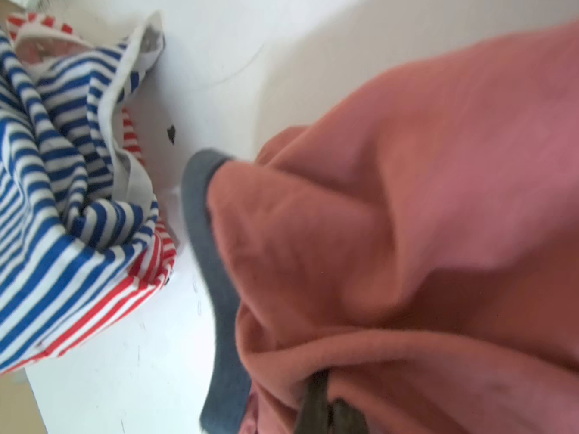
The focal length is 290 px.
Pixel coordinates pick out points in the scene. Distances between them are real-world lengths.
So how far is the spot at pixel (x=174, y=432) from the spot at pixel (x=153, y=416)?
~2.6 centimeters.
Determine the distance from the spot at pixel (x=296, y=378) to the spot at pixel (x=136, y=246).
~11.6 centimeters.
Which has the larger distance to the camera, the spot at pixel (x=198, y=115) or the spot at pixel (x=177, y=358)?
The spot at pixel (x=177, y=358).
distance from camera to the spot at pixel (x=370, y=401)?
~7.6 centimeters.
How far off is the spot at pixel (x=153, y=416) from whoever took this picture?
~27.4 centimeters.
